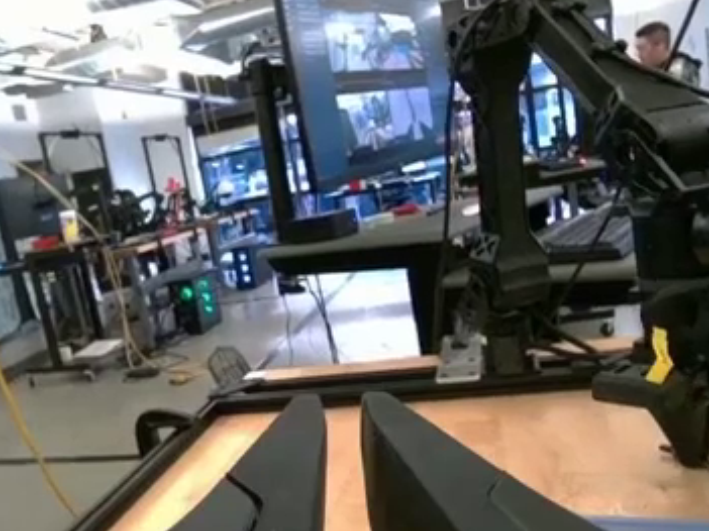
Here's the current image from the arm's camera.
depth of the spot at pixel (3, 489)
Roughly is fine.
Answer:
2.6 m
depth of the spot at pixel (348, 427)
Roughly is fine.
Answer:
0.7 m
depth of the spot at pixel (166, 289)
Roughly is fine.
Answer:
4.7 m
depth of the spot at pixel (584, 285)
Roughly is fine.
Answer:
1.0 m
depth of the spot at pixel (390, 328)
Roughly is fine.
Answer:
3.6 m
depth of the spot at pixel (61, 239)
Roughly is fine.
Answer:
4.2 m
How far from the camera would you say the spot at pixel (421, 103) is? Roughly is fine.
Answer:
1.6 m
